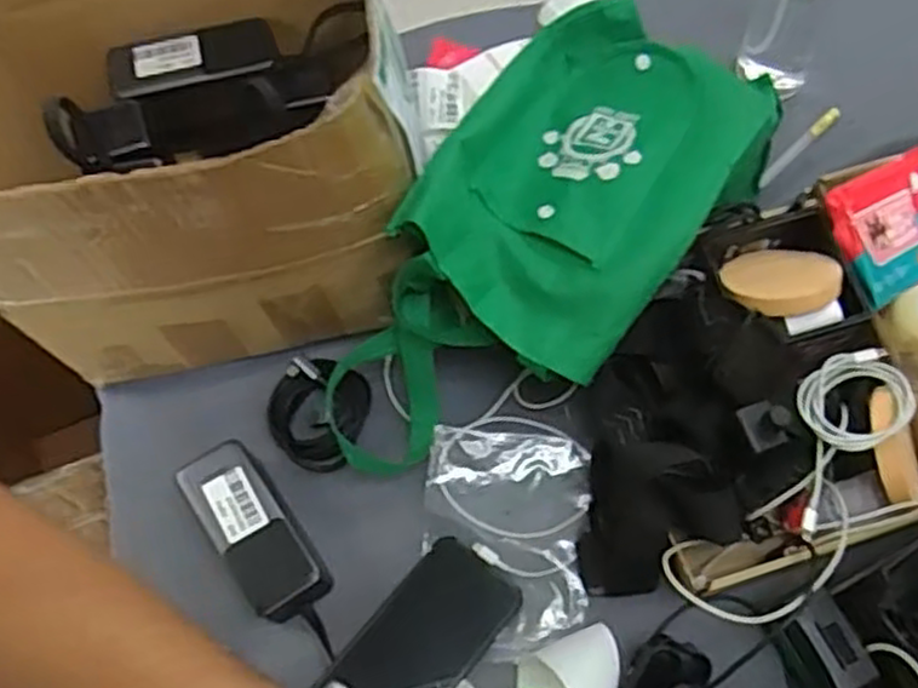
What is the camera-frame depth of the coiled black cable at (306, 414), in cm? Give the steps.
Edges: (352, 369), (304, 469)
Actual size across the view ≈ 8.7 cm
Size in the image = √((352 − 304)² + (469 − 369)²) = 111 px
Focal length ≈ 850 px
Distance from the camera = focal length × actual size / size in the image = 850 × 8.7 / 111 = 66.6 cm
